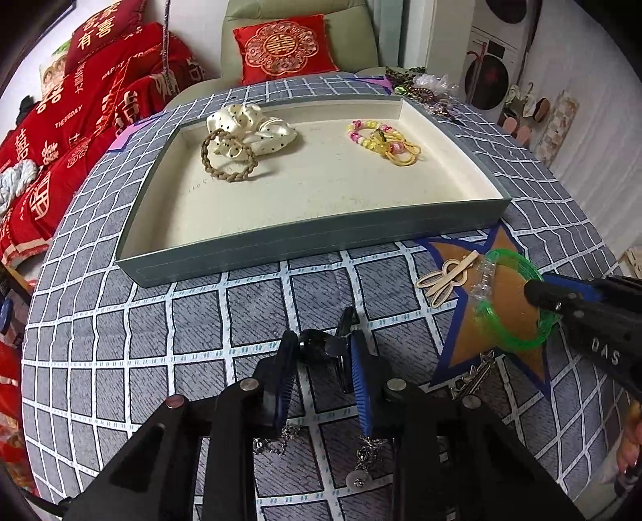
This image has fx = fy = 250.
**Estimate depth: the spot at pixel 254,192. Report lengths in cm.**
19.0 cm

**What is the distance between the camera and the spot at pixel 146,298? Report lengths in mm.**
141 mm

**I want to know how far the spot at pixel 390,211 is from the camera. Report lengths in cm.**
13.6 cm

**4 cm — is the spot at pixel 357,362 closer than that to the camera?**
no

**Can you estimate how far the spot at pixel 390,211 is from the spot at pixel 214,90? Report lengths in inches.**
35.5 in

